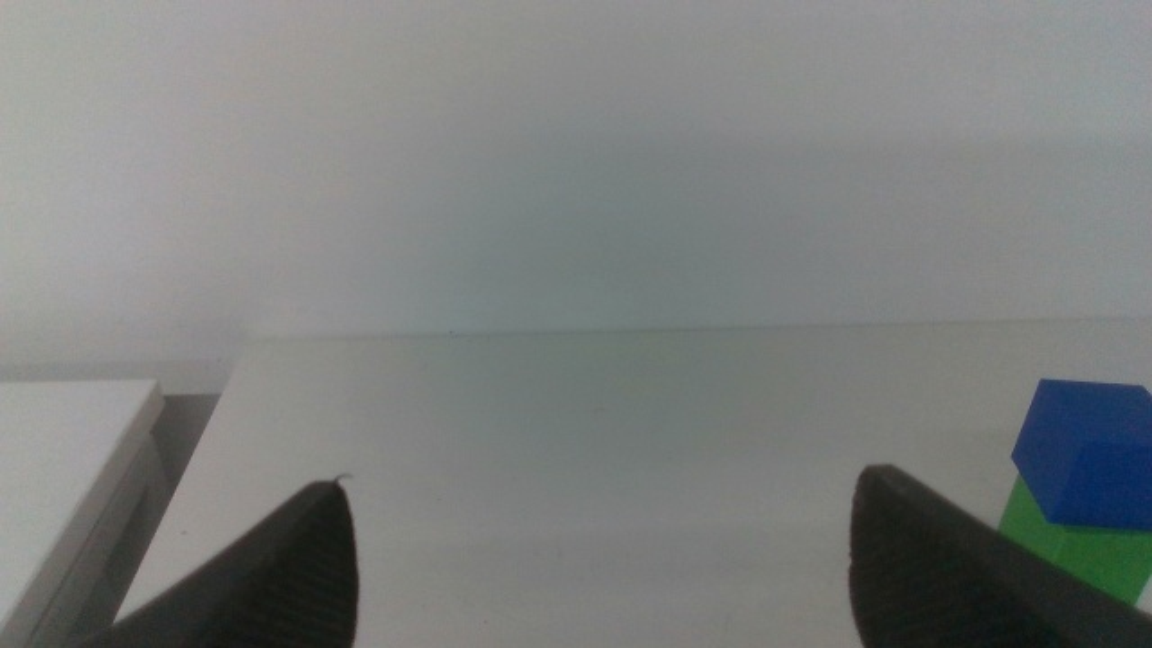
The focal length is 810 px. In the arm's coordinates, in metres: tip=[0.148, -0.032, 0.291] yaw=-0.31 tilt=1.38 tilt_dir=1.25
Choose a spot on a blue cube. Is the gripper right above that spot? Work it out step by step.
Blue cube: at (1082, 456)
Spot straight below the gripper: below the picture
Error right in the picture ≈ 0.233 m
Error up in the picture ≈ 0.195 m
Picture right, in the arm's axes = (cos(yaw), sin(yaw)) = (cos(-0.31), sin(-0.31)) = (0.952, -0.305)
Picture up, in the arm's axes = (-sin(yaw), cos(yaw)) = (0.305, 0.952)
Move = error right × picture right + error up × picture up = 0.233 × (0.952, -0.305) + 0.195 × (0.305, 0.952) = (0.281, 0.115) m
New position = tip + move = (0.148, -0.032) + (0.281, 0.115) = (0.429, 0.083) m
Distance to move = √(0.281² + 0.115²) = 0.304 m
Lined up (within 0.02 m)? 0.304 ≥ 0.02, so no
